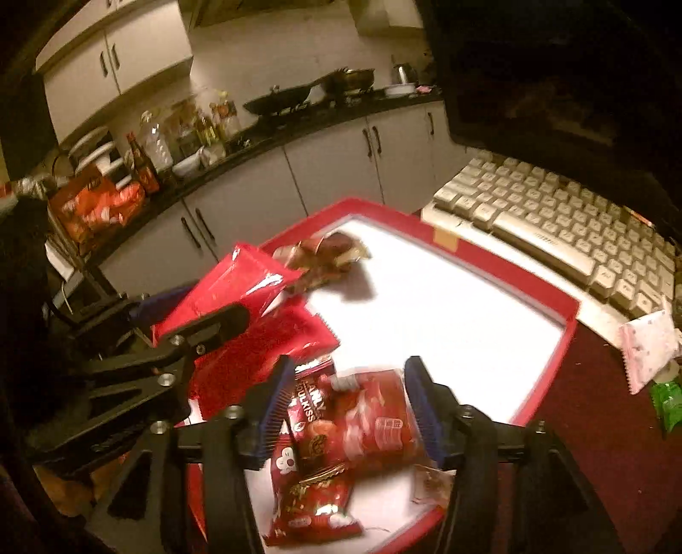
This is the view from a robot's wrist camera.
The distance between the lens and the cream keyboard at column 554, row 213 is 18.3 cm.
Point column 431, row 295 and point column 162, row 380 differ in depth, and the closer of them is point column 162, row 380.
Relative to point column 547, row 298, point column 356, row 180 is further back by 86.4 cm.
When point column 453, row 238 and point column 254, row 174 are compared by distance to the camera, the closer is point column 453, row 238.
In this image, the depth of point column 278, row 197 is roughly 85.5 cm.
The Euclidean distance from point column 453, row 238 to the cream keyboard at column 554, row 213 measures 11.5 cm.
The distance of point column 431, row 295 from point column 162, row 380 is about 17.8 cm.
